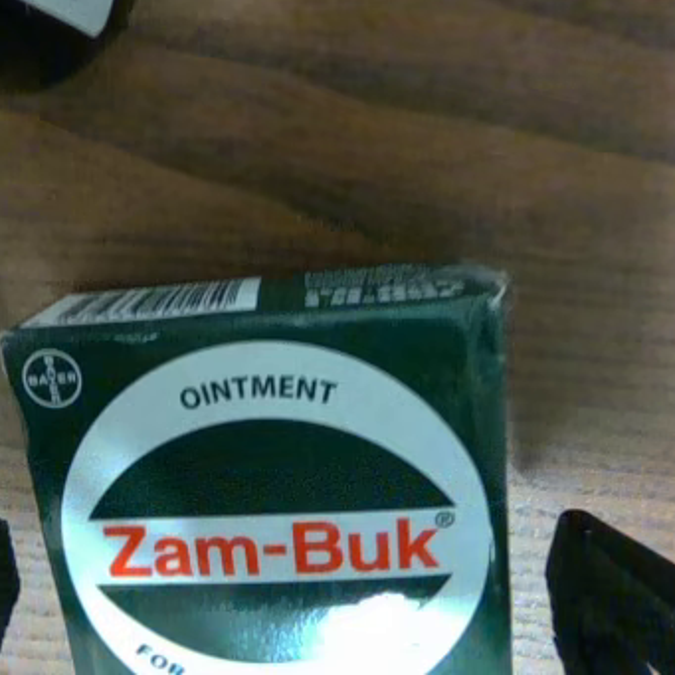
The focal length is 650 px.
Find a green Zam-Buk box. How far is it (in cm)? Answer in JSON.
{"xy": [268, 450], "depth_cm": 8.1}
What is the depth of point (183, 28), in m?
0.10
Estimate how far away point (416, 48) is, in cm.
9.4
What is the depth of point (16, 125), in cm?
9.9
